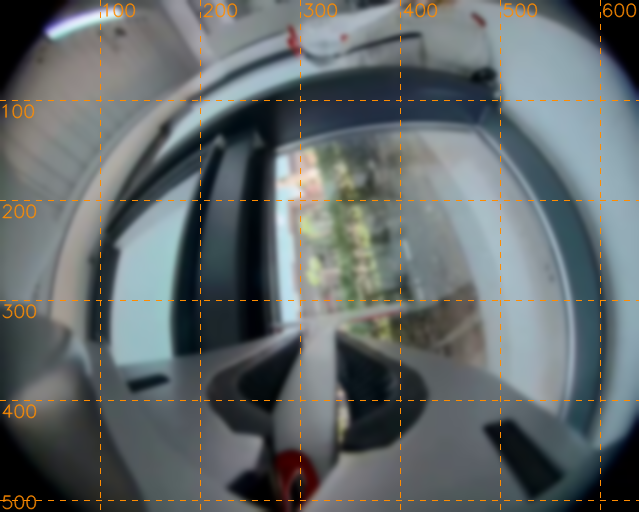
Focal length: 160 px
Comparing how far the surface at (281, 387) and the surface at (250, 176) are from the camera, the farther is the surface at (250, 176).
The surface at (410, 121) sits 0.27 meters from the camera.
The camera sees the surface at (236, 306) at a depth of 0.14 meters.
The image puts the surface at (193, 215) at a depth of 0.18 meters.
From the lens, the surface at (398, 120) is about 0.27 meters away.
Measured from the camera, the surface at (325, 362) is 0.10 meters away.
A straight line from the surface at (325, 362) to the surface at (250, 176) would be 0.33 meters long.
